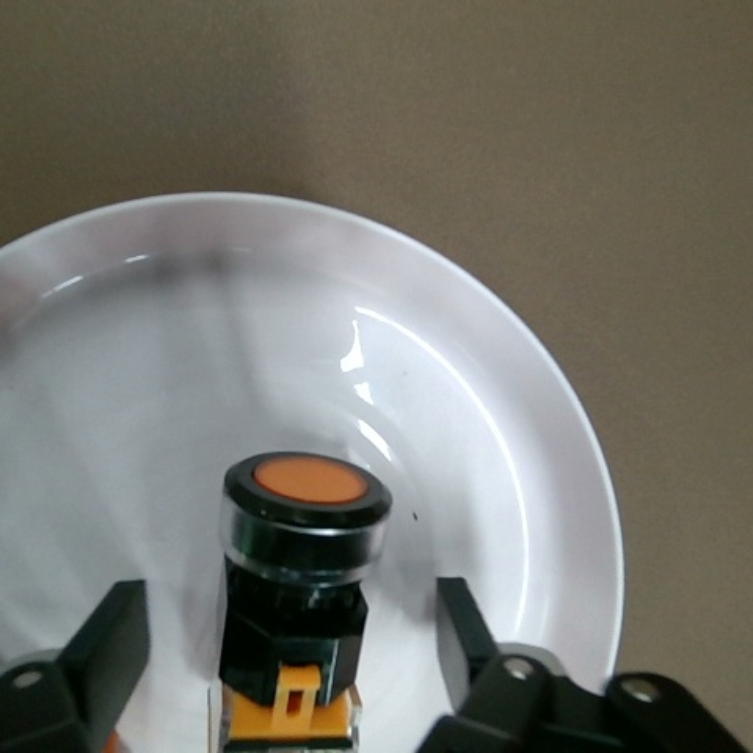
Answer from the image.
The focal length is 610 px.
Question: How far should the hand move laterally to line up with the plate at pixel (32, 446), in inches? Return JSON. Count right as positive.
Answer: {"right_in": -2.2}

